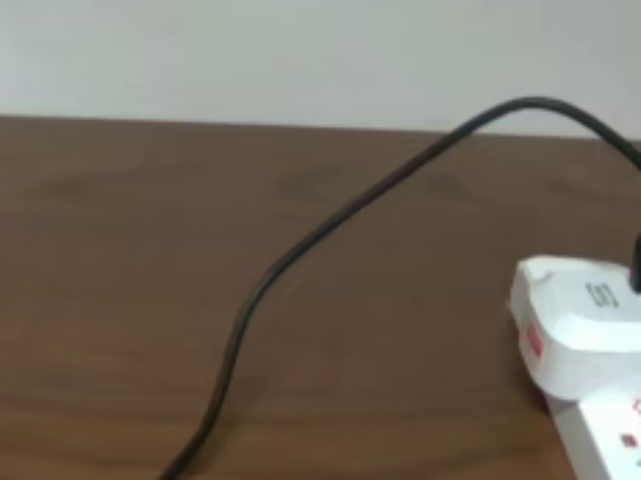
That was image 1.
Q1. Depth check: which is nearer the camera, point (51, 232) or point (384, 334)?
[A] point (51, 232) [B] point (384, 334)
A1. B

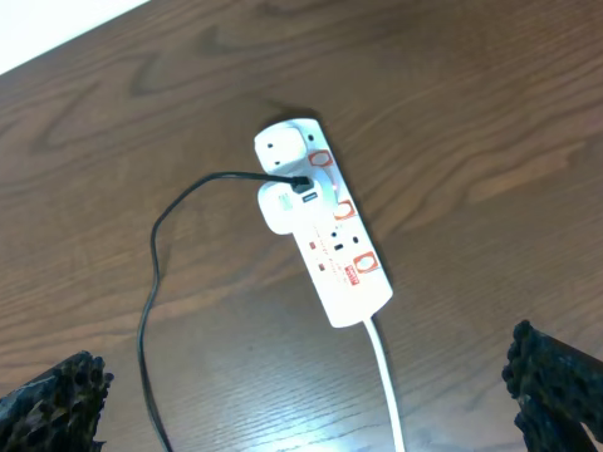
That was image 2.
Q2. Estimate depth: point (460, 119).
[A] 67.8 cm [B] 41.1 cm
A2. B

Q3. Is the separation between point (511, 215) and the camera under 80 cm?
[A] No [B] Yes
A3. B

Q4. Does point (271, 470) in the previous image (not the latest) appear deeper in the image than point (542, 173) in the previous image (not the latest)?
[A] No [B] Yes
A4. A

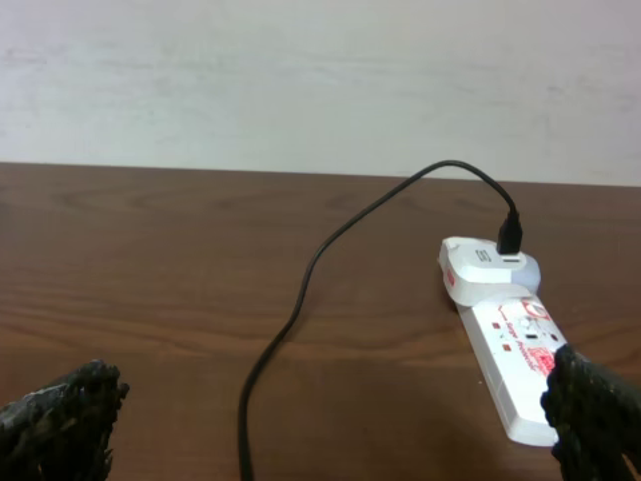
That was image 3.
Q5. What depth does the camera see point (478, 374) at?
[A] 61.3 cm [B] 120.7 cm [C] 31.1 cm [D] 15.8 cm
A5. C

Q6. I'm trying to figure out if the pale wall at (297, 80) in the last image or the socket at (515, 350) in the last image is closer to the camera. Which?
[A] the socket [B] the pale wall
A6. A

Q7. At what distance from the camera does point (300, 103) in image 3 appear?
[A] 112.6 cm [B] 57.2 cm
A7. B

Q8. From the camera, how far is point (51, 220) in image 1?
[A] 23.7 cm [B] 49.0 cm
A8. B

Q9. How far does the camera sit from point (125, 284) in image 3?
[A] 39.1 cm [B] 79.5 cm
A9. A

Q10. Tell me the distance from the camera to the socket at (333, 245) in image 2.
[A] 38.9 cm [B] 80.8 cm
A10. A

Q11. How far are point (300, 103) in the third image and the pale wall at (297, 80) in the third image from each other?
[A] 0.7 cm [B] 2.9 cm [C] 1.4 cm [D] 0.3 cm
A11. B

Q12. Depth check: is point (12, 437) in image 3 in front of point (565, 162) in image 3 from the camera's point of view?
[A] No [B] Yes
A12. B

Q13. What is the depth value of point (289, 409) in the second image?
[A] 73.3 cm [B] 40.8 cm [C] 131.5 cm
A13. B

